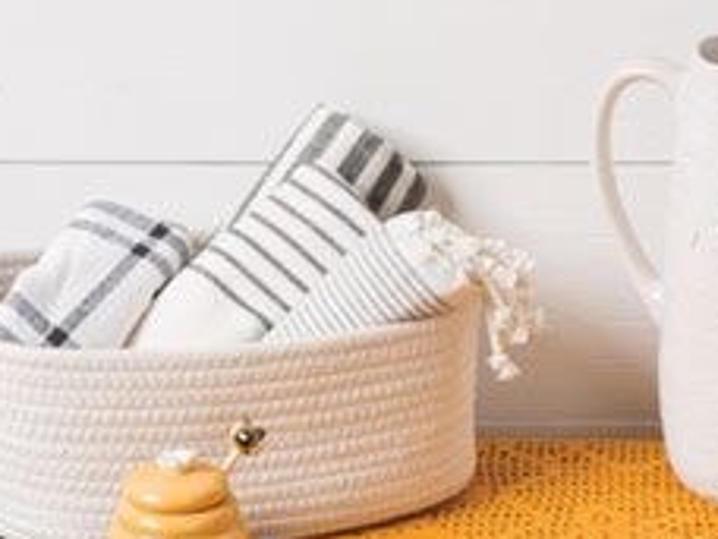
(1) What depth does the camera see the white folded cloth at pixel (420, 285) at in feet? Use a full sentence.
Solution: The distance from the camera to the white folded cloth at pixel (420, 285) is 7.6 feet.
